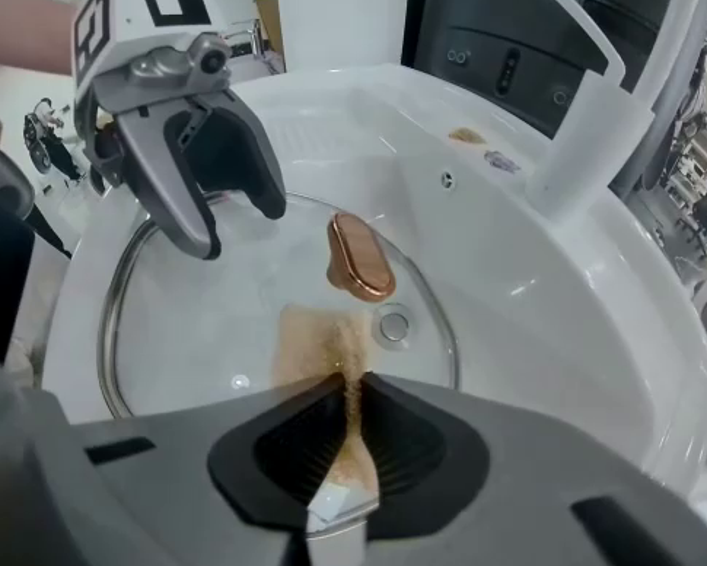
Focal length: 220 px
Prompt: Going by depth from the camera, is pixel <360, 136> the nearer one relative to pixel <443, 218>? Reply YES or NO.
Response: NO

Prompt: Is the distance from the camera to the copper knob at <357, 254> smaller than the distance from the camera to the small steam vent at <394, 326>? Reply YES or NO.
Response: YES

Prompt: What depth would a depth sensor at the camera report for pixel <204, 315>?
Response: Around 10.4in

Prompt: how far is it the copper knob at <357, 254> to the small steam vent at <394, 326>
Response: Around 6.5in

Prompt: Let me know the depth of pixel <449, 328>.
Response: Around 10.3in

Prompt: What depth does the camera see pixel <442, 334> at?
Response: Around 10.4in

